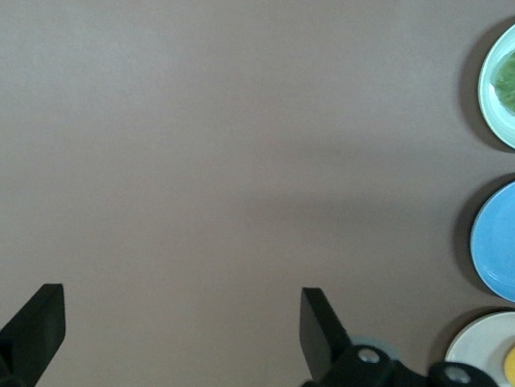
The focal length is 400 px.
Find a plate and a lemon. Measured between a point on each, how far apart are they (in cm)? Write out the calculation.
Plate: at (503, 241), depth ≈ 58.8 cm
Lemon: at (514, 362), depth ≈ 59.5 cm
Difference across the image ≈ 18.3 cm
Depth difference = 59.5 - 58.8 = 0.7 cm
Straight-line distance = sqrt(difference across the image^2 + depth difference^2) = sqrt(18.3^2 + 0.7^2) = 18.3 cm
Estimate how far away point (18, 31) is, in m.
0.570
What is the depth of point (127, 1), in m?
0.563
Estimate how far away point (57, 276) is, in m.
0.621
